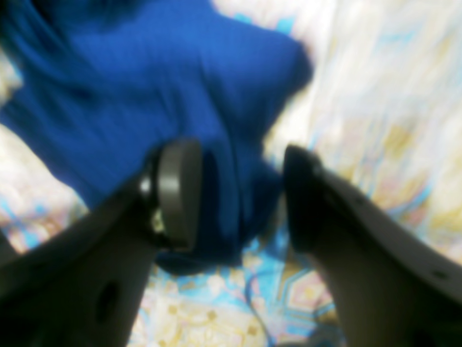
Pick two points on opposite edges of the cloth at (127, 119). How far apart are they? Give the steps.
True span: about 19.2 cm
Edge pixels: (17, 90), (261, 154)
Span in pixels = sqrt((261 - 17)^2 + (154 - 90)^2) = 252 px
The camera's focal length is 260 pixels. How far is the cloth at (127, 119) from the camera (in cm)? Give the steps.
Depth = focal length * true span / span in pixels = 260 * 19.2 / 252 = 19.8 cm
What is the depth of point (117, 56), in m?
0.190
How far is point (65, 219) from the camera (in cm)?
22.8
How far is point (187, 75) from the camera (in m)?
0.183
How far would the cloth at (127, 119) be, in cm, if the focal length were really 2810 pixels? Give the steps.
Depth = focal length * true span / span in pixels = 2810 * 19.2 / 252 = 214.1 cm
